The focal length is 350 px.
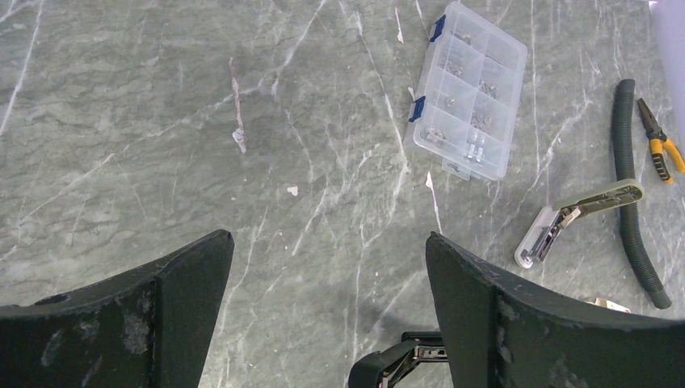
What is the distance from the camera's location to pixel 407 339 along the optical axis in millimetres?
403

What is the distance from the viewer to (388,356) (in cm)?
29.8

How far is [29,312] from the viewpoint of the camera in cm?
6.6

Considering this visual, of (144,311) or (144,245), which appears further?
(144,245)

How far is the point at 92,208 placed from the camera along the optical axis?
313mm

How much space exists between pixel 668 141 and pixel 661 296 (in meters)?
0.285

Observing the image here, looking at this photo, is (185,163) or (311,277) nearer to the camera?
(185,163)

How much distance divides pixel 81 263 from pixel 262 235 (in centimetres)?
16.1

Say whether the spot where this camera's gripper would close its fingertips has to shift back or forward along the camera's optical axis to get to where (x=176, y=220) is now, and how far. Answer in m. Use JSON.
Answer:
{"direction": "forward", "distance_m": 0.188}

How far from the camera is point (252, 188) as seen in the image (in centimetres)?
36.7

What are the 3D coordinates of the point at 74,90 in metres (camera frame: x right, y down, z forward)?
(-0.246, -0.097, 0.318)

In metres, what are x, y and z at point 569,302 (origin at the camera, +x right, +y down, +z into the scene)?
(0.051, 0.024, 0.077)

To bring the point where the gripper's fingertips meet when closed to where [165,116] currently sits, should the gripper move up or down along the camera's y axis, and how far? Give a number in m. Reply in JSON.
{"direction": "up", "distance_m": 0.096}

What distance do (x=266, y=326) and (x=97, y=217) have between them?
0.190 metres

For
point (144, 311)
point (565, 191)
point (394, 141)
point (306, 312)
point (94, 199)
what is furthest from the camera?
point (565, 191)

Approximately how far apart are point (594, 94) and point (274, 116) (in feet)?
1.832

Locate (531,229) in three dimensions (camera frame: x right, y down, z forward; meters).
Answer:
(0.273, 0.047, 0.497)

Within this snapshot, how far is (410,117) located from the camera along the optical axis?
1.377 feet

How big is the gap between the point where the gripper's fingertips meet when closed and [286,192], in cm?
23.7

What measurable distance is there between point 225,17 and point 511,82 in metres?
0.373

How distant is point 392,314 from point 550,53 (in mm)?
492

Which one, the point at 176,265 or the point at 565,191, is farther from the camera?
the point at 565,191

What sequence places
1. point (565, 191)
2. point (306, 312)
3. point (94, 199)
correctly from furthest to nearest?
point (565, 191), point (306, 312), point (94, 199)

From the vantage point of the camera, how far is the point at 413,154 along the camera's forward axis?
445mm

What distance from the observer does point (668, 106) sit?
67.4 centimetres

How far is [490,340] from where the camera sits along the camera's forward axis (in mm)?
84

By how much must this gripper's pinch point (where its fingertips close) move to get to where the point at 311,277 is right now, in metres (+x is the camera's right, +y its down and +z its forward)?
(-0.027, 0.071, 0.229)
